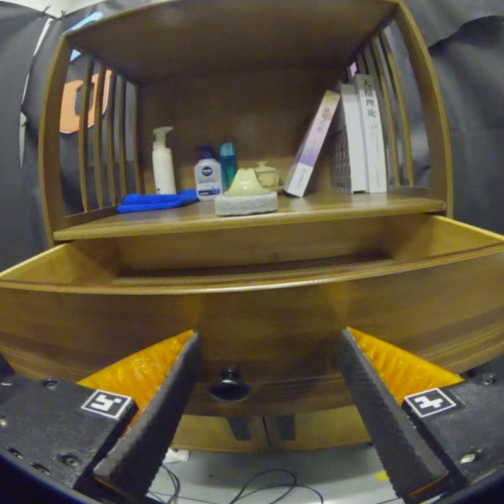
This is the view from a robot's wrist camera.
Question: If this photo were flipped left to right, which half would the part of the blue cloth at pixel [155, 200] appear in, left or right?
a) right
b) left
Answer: a) right

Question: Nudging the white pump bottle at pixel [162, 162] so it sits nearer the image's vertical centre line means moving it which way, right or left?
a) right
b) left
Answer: a) right

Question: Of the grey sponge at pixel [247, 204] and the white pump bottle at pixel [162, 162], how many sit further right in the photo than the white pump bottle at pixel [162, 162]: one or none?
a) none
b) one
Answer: b) one

